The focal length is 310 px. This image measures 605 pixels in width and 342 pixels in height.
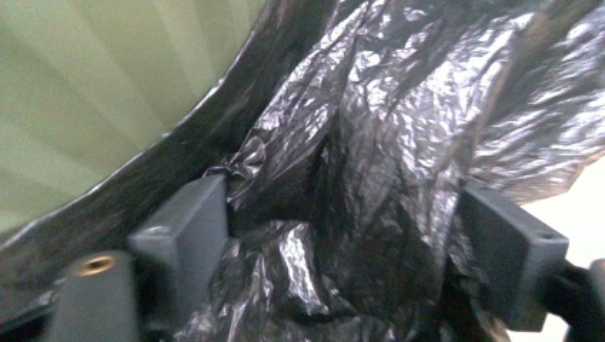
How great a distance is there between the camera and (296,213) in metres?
0.094

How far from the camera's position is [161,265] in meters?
0.061

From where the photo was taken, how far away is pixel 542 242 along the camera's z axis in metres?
0.062

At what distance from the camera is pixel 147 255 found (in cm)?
6.1

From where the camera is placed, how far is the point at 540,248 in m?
0.062
